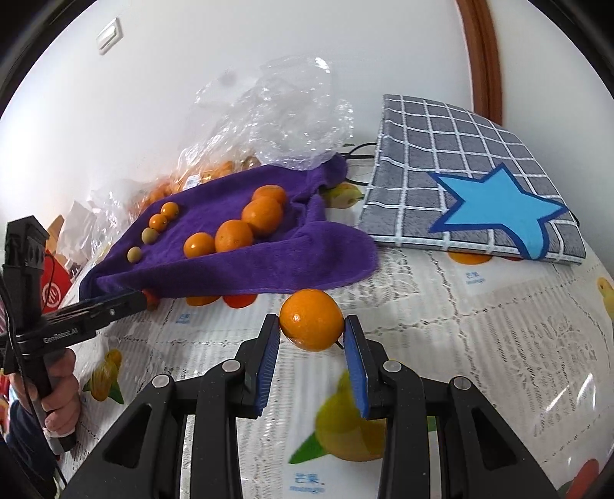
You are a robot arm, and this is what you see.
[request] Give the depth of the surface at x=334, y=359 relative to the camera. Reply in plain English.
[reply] I'd estimate 0.136 meters.
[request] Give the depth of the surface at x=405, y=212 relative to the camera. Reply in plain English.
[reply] I'd estimate 0.191 meters.
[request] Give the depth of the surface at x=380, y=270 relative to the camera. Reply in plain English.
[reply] I'd estimate 0.177 meters.
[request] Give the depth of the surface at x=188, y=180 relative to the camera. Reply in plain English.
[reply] I'd estimate 0.434 meters.
